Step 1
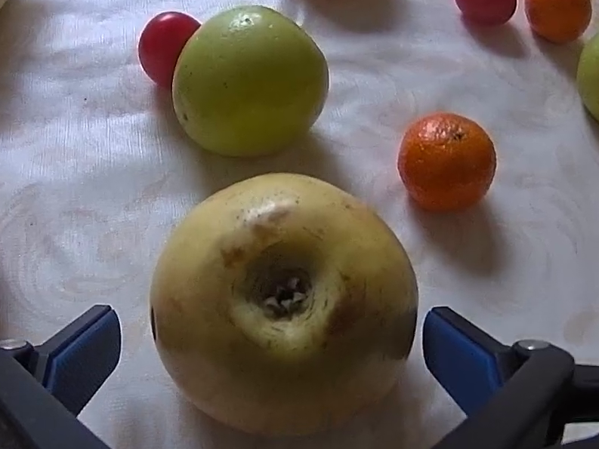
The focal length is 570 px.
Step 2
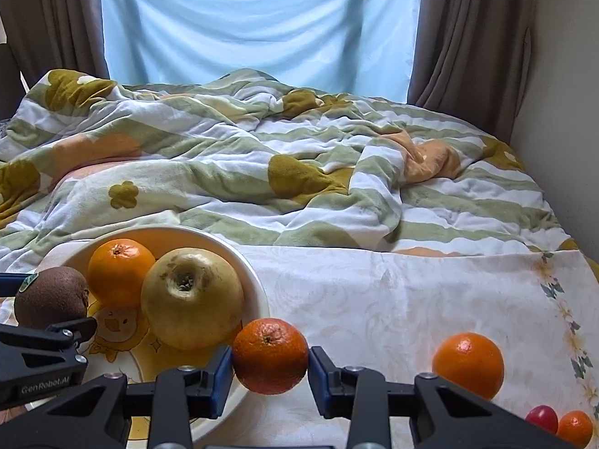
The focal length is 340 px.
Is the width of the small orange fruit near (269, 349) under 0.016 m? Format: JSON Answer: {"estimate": false}
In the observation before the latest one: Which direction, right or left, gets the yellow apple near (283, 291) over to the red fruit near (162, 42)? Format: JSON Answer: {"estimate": "left"}
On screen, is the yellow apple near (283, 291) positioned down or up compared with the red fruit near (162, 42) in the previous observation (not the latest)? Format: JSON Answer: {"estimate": "down"}
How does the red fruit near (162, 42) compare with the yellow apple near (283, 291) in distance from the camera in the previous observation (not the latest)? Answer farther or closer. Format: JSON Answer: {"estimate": "farther"}
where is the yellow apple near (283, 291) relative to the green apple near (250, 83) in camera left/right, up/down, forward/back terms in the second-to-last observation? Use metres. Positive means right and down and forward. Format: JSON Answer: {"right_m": 0.009, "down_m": 0.055, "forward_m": -0.054}
